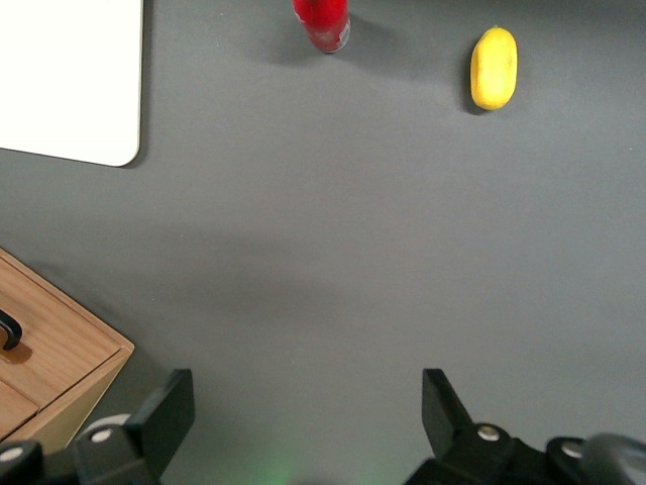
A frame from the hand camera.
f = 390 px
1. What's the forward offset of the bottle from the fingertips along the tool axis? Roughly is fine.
229 mm
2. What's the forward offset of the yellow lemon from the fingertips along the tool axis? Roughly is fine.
292 mm
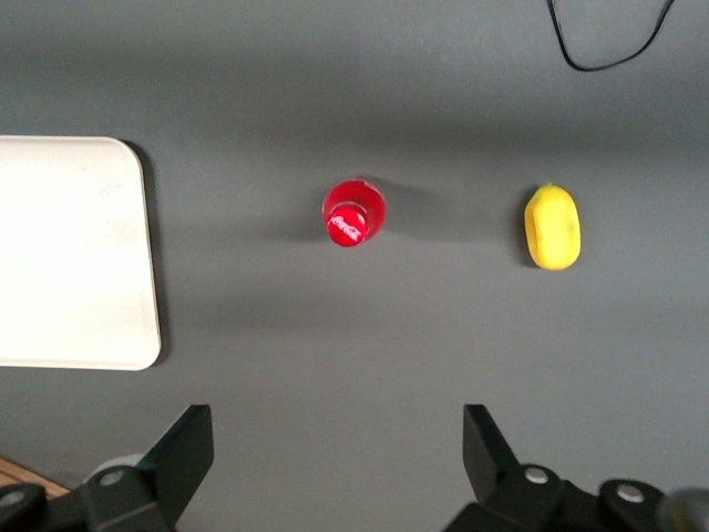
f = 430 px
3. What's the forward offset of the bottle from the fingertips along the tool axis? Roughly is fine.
134 mm
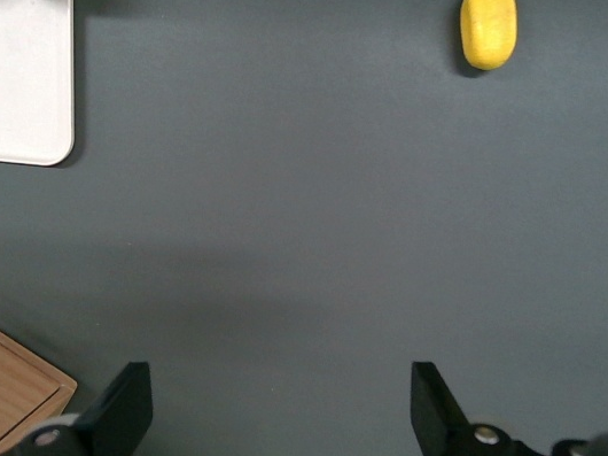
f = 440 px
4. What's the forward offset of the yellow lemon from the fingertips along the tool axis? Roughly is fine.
278 mm
